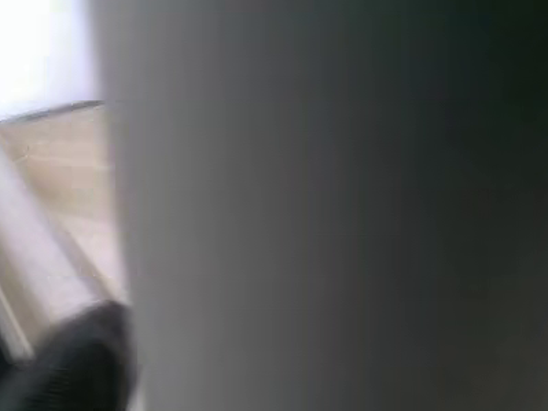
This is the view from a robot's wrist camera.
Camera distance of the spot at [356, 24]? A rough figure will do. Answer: It's roughly 3 cm from the lens.
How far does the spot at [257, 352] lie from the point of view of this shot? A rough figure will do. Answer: Depth: 4 cm.
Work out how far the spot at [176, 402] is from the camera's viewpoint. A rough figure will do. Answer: Estimated at 5 cm.
